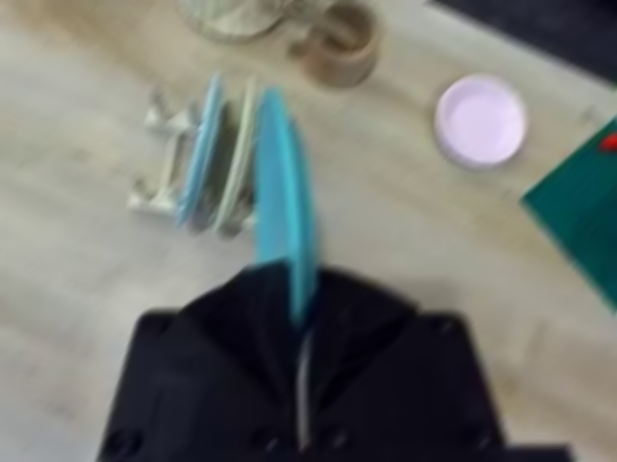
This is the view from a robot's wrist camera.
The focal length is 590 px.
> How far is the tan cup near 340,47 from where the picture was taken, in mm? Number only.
481
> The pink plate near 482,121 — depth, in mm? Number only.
516
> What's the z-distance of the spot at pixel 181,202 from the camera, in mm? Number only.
458
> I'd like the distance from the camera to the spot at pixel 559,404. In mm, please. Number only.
493
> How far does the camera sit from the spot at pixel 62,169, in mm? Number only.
477
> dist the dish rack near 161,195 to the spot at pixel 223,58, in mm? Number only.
134
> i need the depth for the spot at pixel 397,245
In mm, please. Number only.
499
